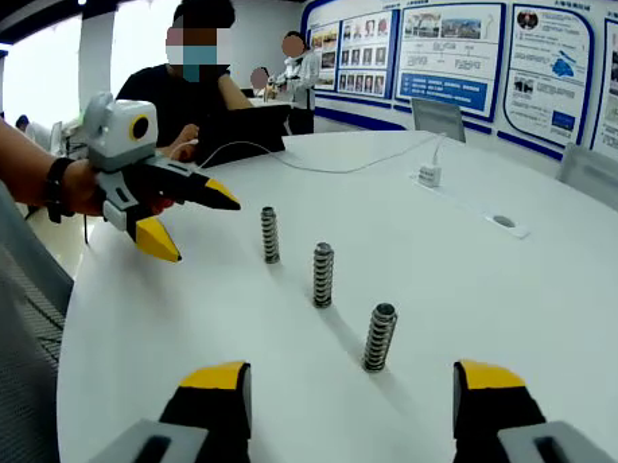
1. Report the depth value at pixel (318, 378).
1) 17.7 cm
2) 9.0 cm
1) 17.7 cm
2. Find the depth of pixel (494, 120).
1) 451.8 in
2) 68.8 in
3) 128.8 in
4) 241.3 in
2) 68.8 in
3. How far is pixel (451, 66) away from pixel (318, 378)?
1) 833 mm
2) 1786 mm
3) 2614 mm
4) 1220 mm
3) 2614 mm
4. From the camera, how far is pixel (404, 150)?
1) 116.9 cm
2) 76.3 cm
2) 76.3 cm
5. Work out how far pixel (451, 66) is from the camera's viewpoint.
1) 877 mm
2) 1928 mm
2) 1928 mm
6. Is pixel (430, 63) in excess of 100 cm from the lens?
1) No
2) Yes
2) Yes
